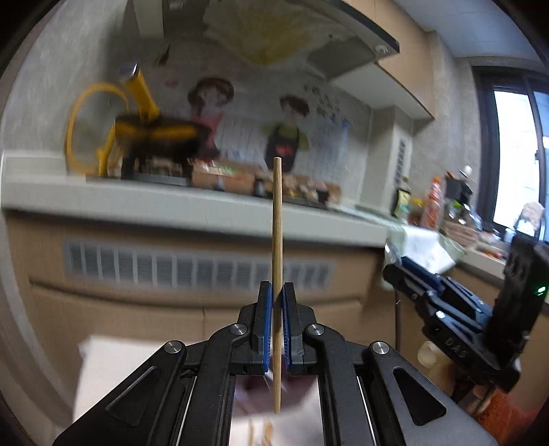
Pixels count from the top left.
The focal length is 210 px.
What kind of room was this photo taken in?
It was taken in a kitchen with counters and beige cabinets.
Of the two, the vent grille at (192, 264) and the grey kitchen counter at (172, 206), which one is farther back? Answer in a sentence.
As for the vent grille at (192, 264) and the grey kitchen counter at (172, 206), the farther away is the vent grille.
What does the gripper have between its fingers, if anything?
A long, thin wooden stick is upright between its fingers.
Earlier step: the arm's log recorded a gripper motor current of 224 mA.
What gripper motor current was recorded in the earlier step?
The recorded gripper motor current was 224 mA.
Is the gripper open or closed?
Nearly closed
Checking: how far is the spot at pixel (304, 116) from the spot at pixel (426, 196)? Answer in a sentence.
Taking depth into account, the spot at pixel (304, 116) and the spot at pixel (426, 196) are 73.5 centimetres apart.
